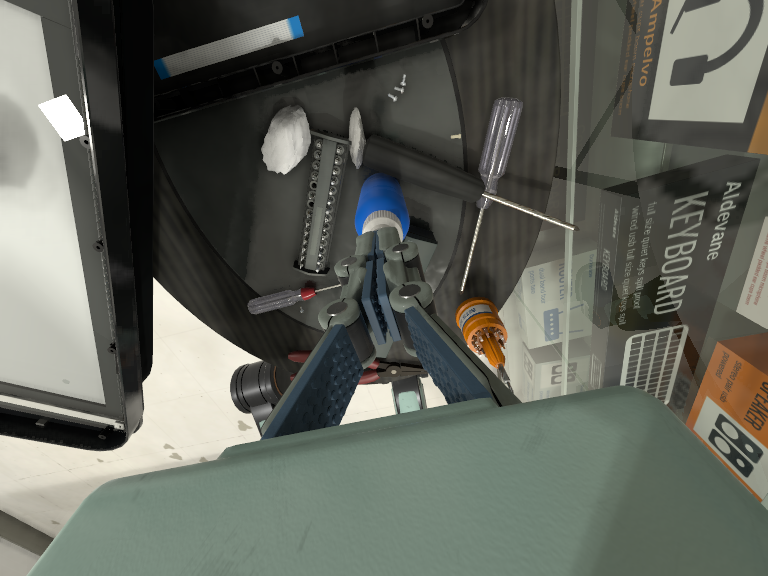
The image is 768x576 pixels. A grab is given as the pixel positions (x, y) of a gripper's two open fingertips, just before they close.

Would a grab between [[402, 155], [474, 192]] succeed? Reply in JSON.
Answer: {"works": false, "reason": "too_narrow"}

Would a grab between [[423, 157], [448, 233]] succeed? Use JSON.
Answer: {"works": false, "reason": "finger_hits_object"}

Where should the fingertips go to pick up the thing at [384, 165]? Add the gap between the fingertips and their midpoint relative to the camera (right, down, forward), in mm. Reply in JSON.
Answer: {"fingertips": [[435, 201], [460, 154]], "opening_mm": 49, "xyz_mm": [63, -108, 302]}

